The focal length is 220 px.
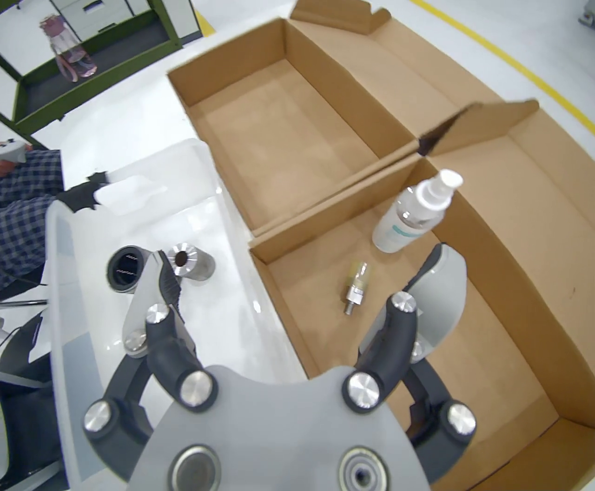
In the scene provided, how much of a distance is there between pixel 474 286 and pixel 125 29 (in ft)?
4.689

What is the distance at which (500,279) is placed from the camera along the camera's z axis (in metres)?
0.209

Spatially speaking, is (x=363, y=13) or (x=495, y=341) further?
(x=363, y=13)

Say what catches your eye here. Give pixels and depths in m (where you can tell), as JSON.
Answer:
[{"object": "black clip", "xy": [86, 196], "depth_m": 0.250}, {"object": "metal cylinder", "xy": [189, 264], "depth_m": 0.248}, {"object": "white spray bottle", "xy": [411, 219], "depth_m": 0.182}, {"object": "small threaded metal fitting", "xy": [355, 288], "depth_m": 0.244}, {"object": "clear plastic tray", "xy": [228, 302]}]

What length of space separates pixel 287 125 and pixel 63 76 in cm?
114.8

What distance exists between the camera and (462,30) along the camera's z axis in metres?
1.277

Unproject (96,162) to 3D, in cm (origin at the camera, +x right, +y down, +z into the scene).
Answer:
(-34.1, -13.5, 39.0)

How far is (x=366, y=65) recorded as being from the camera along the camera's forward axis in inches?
12.34

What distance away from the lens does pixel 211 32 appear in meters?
1.531

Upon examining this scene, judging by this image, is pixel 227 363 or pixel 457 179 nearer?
pixel 457 179

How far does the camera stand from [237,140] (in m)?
0.355

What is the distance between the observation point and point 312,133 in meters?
0.340

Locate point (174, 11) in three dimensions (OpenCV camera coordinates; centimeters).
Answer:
(-76.1, -154.4, 141.7)

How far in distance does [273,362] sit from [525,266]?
271 millimetres

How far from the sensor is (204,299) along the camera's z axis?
0.285 m

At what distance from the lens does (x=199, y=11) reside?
5.464 ft

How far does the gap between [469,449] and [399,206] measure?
10.12 inches

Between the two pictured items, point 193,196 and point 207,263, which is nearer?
point 207,263
